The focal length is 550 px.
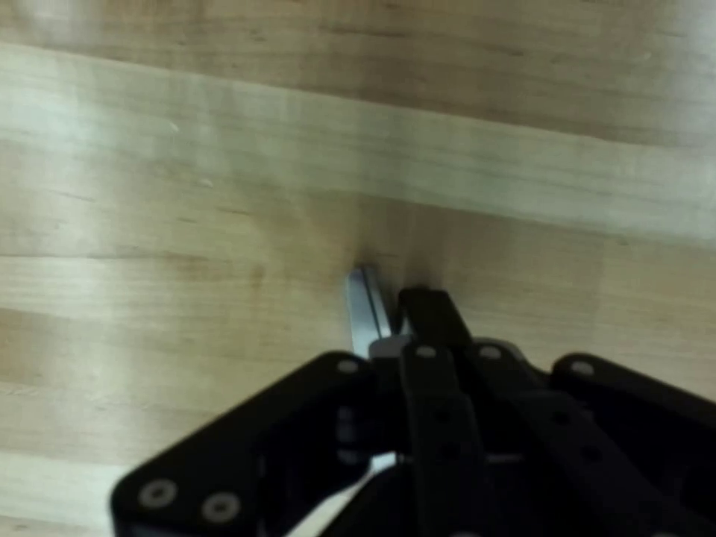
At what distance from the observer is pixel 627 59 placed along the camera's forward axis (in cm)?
15.9

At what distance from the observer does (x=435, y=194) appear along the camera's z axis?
165 mm

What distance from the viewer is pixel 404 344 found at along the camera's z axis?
0.145m

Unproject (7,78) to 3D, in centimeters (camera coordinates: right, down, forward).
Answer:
(-9.9, -5.4, 14.9)

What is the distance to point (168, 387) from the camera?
177 millimetres

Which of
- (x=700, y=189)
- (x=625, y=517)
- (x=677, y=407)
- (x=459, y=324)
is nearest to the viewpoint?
(x=625, y=517)

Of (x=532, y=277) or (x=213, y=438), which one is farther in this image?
(x=532, y=277)

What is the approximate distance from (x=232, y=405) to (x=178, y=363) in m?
0.023

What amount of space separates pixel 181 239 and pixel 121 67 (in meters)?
0.051

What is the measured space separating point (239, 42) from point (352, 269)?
0.073 meters

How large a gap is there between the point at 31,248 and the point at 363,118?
0.355 ft

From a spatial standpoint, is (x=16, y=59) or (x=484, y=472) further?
(x=16, y=59)

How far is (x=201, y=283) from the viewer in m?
0.168

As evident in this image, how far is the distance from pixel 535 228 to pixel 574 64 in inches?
1.87

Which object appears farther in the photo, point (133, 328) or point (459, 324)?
point (133, 328)

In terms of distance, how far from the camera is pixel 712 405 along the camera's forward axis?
0.367ft

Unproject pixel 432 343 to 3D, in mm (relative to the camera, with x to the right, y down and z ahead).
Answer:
(18, 18, 132)

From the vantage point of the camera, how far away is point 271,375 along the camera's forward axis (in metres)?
0.178

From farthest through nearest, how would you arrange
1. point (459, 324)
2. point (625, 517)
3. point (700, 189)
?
point (700, 189) → point (459, 324) → point (625, 517)

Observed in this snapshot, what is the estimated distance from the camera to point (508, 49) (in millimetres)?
156

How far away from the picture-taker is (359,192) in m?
0.164

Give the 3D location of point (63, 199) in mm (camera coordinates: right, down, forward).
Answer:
(-88, -21, 159)

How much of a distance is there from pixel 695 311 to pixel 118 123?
0.186 meters
